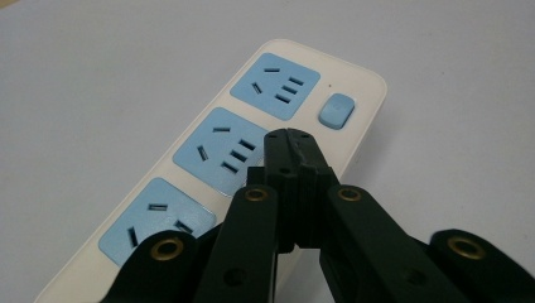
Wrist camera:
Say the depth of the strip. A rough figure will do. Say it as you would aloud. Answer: Twelve centimetres
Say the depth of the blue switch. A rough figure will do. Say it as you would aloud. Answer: Twelve centimetres
